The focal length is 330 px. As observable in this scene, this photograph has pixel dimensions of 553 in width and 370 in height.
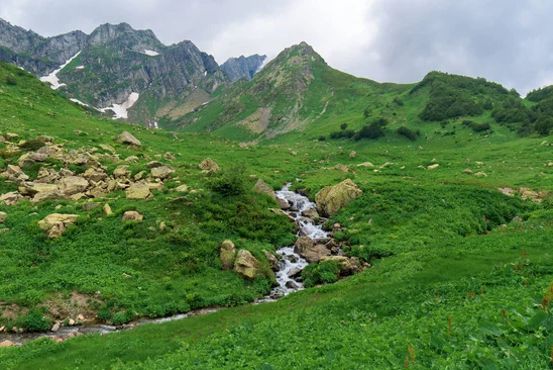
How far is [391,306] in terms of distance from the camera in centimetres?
1955

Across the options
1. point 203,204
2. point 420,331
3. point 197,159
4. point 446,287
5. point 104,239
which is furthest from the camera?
point 197,159

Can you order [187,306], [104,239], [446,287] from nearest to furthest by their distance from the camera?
1. [446,287]
2. [187,306]
3. [104,239]

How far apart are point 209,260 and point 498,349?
84.0 ft

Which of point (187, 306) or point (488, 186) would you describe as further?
point (488, 186)

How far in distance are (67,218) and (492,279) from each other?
119 ft

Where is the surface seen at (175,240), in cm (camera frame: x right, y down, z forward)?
(-1001, 544, 3245)

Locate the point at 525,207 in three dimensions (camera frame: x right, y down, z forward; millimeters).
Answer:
(31625, 2908, 42028)

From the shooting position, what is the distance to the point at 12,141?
51.5 m

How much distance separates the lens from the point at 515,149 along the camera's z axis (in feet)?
252

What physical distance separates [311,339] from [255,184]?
3445cm

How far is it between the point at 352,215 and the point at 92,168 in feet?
118

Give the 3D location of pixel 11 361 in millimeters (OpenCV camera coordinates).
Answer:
(-14359, 9552, 17697)

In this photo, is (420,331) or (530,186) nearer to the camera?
(420,331)

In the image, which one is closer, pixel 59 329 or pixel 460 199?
pixel 59 329

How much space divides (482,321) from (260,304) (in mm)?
16821

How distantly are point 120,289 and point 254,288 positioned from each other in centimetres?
1094

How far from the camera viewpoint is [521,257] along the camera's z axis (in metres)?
22.6

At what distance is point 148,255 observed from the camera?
3055 centimetres

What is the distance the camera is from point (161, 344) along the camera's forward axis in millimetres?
19147

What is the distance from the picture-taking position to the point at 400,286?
22373mm

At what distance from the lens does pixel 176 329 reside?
71.4 ft

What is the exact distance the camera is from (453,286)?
20.2 m
